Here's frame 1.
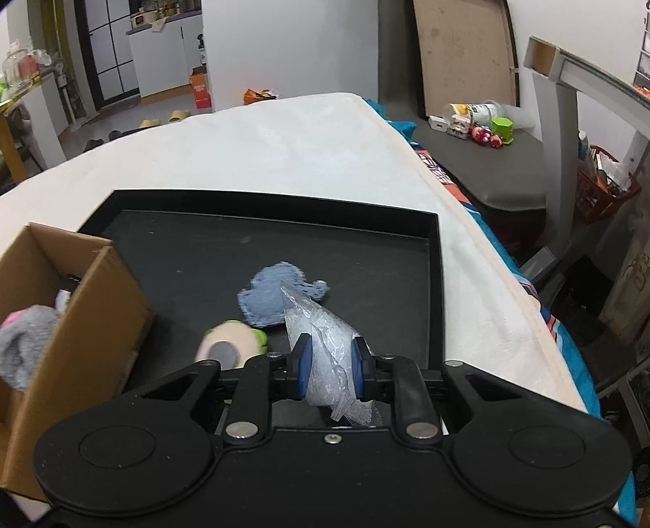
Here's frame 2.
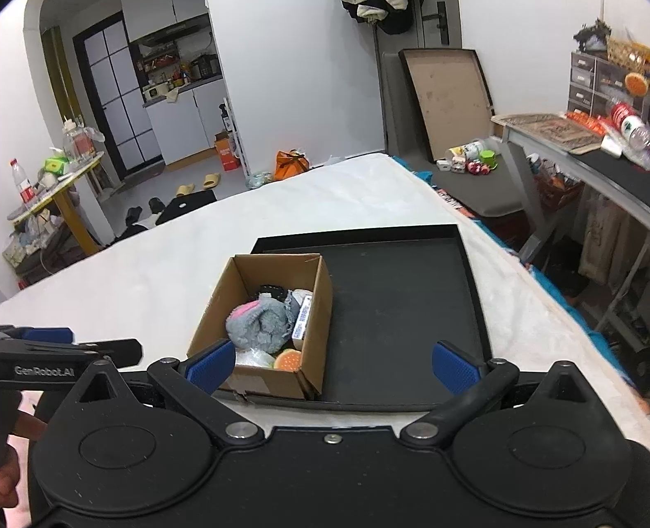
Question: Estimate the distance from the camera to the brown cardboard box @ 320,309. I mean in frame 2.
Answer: about 0.408 meters

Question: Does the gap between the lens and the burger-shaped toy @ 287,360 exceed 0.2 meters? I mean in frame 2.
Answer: yes

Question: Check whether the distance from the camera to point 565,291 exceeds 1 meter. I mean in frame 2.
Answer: no

